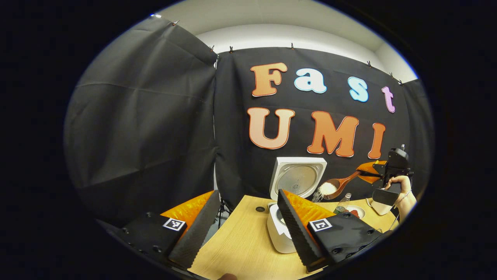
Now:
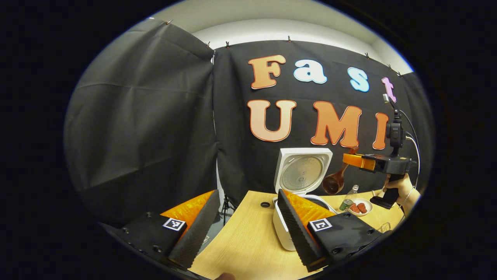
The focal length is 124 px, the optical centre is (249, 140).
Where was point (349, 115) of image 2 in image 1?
[346, 125]
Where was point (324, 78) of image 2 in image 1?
[324, 88]
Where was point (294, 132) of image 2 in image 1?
[292, 140]
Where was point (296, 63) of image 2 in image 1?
[298, 72]
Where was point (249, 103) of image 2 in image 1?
[249, 110]
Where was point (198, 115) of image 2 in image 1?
[198, 120]
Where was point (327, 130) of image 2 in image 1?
[323, 139]
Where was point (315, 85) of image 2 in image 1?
[315, 95]
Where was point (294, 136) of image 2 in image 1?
[291, 144]
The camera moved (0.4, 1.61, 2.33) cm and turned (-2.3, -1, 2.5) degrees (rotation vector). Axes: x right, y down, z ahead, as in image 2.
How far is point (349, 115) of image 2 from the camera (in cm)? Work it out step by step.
In image 1: (346, 125)
Lens distortion: too large to triangulate
Depth ≈ 59.0 cm
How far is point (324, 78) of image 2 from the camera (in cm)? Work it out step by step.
In image 1: (324, 88)
Lens distortion: too large to triangulate
Depth ≈ 61.9 cm
